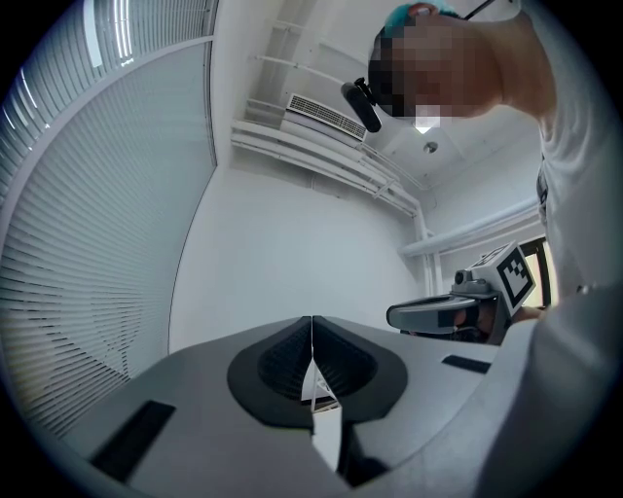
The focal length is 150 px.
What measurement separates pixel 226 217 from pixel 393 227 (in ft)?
8.30

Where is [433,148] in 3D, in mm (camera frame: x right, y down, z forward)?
(1472, -1206, 1264)

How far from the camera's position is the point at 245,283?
1.26 metres

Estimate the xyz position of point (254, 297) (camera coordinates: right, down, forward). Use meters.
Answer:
(-0.521, 0.451, 1.249)

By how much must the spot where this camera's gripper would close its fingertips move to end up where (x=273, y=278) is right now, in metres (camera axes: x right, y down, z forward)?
(-0.381, 0.245, 1.259)

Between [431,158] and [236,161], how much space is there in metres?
2.96

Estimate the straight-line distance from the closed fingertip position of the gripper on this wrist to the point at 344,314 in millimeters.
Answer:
1620

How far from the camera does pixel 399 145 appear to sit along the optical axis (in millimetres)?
1635

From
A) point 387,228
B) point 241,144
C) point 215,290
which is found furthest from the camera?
point 387,228

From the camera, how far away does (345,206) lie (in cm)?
204.9

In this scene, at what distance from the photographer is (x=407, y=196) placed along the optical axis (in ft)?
6.37

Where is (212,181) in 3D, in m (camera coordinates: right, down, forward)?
(-0.955, -0.642, 1.189)

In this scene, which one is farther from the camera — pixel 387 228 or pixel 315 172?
pixel 387 228

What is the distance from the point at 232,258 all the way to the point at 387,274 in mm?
2000

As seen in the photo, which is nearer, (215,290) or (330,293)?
(215,290)

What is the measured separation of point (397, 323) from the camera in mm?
154

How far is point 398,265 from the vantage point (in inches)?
84.05

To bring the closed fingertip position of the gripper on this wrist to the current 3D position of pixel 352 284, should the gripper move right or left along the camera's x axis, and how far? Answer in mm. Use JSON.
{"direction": "right", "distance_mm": 483}

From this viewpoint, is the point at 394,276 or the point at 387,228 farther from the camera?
the point at 387,228

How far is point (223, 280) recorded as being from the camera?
118.2 centimetres

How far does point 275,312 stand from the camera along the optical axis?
127.9 centimetres

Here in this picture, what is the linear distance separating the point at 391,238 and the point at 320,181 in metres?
1.47

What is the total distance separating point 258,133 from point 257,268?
1367 mm

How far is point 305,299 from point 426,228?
224.8 cm

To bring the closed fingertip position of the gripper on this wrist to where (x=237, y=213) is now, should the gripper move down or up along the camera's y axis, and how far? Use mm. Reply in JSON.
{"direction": "up", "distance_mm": 414}

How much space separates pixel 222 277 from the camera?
3.895 feet

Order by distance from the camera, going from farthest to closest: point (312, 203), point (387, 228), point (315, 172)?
point (387, 228) → point (315, 172) → point (312, 203)
